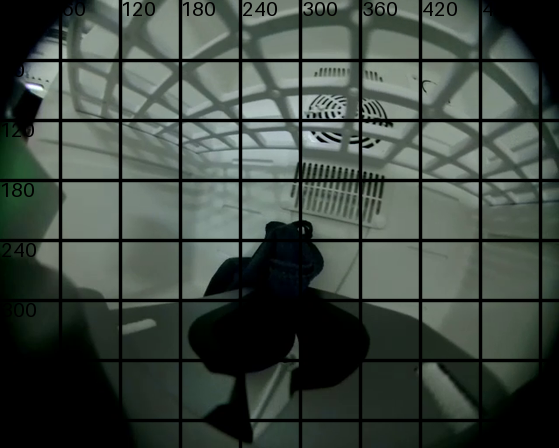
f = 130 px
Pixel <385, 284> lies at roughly 4 in from the camera.
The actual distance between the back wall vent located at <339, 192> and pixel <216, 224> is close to 6 in.
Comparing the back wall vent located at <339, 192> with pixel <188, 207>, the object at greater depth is pixel <188, 207>.
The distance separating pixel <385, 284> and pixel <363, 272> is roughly 1 in.
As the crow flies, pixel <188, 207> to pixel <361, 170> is 8 in.
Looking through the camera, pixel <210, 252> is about 7 in away.
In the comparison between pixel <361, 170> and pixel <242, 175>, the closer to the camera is pixel <361, 170>.
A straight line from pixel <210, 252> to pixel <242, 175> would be 4 in long.
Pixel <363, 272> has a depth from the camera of 4 in.
